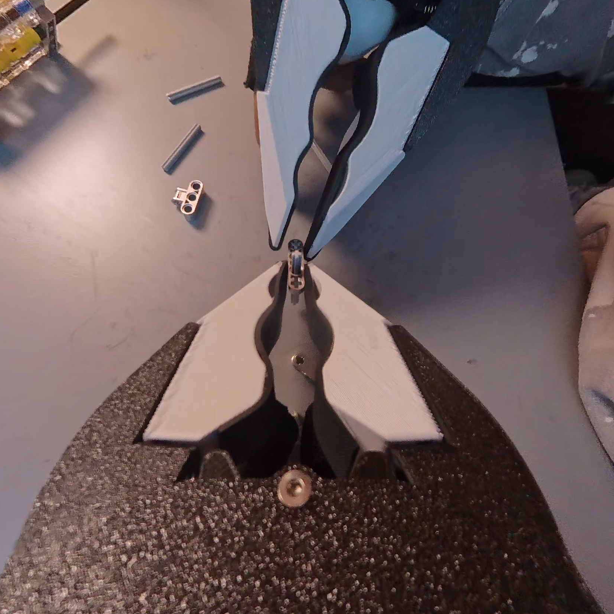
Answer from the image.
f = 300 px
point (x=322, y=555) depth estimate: 4.6 centimetres
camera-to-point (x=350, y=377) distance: 7.9 centimetres
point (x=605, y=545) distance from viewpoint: 15.9 centimetres
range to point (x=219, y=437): 6.5 centimetres
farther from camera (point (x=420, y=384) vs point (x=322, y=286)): point (x=322, y=286)
